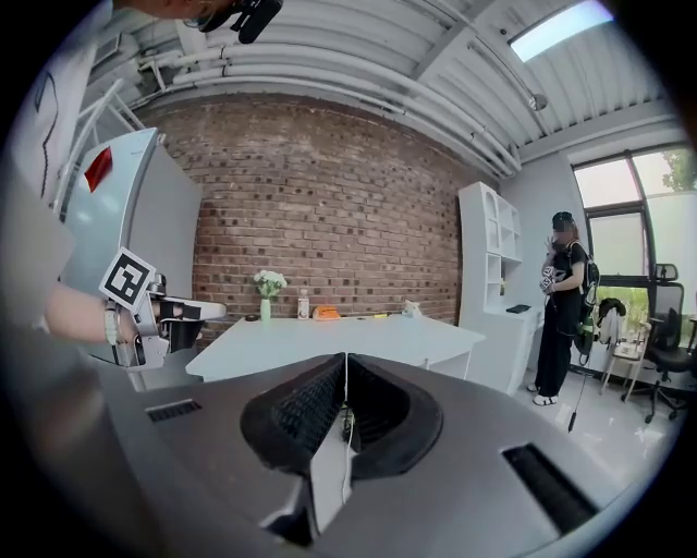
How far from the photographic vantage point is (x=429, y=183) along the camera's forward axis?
1323mm

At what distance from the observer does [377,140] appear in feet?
3.798

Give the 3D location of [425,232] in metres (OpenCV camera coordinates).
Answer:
(0.645, -0.368, 1.301)

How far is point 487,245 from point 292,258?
1.523m

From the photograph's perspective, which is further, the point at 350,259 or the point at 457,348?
the point at 350,259

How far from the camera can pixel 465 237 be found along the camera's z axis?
4.339ft

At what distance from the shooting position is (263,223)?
3.049ft

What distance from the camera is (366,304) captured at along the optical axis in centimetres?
114.5

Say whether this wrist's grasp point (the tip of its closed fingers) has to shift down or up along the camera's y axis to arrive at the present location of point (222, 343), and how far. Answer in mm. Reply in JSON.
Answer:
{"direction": "down", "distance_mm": 210}

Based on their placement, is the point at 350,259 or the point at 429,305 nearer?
the point at 350,259

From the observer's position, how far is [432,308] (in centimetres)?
133.8

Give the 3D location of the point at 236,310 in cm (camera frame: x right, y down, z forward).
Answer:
(-69.3, 21.1, 89.1)

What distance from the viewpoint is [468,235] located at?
4.233 feet

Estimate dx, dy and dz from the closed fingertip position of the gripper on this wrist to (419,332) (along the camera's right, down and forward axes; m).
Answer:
(0.372, 0.242, 0.683)

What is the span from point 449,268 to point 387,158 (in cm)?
111.8

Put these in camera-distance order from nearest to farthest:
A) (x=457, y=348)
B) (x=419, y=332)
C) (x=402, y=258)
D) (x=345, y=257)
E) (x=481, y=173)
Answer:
(x=457, y=348), (x=419, y=332), (x=345, y=257), (x=402, y=258), (x=481, y=173)

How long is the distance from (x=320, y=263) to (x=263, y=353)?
655 mm

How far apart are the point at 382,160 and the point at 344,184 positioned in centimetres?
43.4

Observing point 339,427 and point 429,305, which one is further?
point 429,305

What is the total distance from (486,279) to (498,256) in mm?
319

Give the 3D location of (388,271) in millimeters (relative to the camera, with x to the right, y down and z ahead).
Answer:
(288, -30, 1194)

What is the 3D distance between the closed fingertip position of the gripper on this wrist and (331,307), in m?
0.908

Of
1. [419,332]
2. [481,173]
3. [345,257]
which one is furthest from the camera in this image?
[481,173]

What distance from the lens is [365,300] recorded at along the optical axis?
3.750 feet

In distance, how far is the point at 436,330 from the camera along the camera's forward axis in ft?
2.653

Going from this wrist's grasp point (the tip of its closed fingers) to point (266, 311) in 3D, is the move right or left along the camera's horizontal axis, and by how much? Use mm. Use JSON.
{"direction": "left", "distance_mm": 454}

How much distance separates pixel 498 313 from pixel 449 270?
56.5cm
